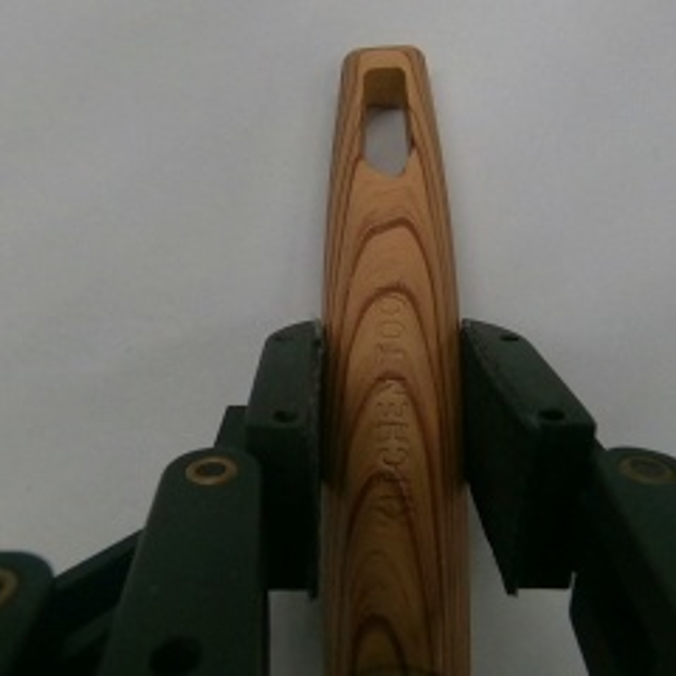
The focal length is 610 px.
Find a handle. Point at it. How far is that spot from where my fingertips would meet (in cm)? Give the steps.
Where the fingertips would meet: pixel (382, 373), depth ≈ 11.2 cm
Handle: pixel (392, 350), depth ≈ 8.3 cm
Forward = object depth − fingertip depth = 8.3 − 11.2 = -2.9 cm
Right of the fingertips ≈ -0.1 cm
Down from the fingertips ≈ -0.5 cm
Straight-line distance = √(forward² + right² + down²) = √((-2.9)² + (-0.1)² + (-0.5)²) = 2.9 cm
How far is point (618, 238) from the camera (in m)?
0.112
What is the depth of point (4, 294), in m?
0.114
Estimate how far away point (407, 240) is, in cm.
8.7
